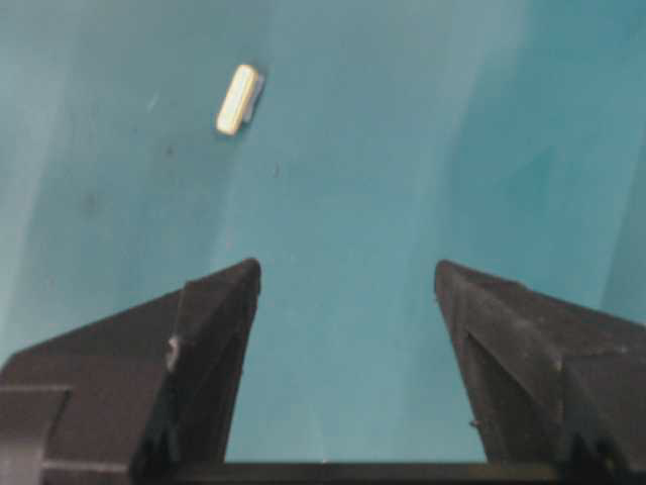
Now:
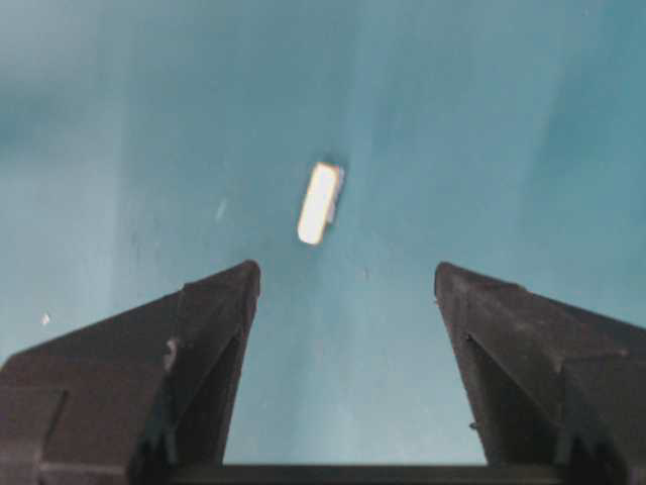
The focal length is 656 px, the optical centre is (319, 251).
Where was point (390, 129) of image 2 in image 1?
[306, 46]
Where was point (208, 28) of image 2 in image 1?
out of view
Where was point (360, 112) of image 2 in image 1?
[281, 30]
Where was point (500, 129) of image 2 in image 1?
[401, 56]
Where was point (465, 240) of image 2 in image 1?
[369, 150]
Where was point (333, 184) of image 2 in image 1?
[252, 84]
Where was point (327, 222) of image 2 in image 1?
[244, 118]
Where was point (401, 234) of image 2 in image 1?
[311, 139]
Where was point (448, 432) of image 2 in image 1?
[349, 339]
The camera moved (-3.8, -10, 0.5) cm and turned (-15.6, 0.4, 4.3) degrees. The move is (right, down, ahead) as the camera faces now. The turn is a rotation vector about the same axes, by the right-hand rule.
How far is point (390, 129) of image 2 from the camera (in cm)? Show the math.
Match in image 1: (306, 46)
Lens distortion: small
Corrected for the turn = (306, 46) rotated by (15.6, -0.4, -4.3) degrees = (274, -172)
Shift in y = -172 - 129 = -301 px
Pixels from centre = -172 - 251 = -423 px
Depth = (focal length * move down - pixels from centre * move ahead) / shift = (656 * (-10) - (-423) * 0.5) / (-301) = (-6560 - (-211.5)) / (-301) = -6348.5 / (-301) = 21.1 cm
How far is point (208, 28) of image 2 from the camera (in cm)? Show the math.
Match in image 1: out of view, so can't triangulate
Depth ≈ 20.0 cm
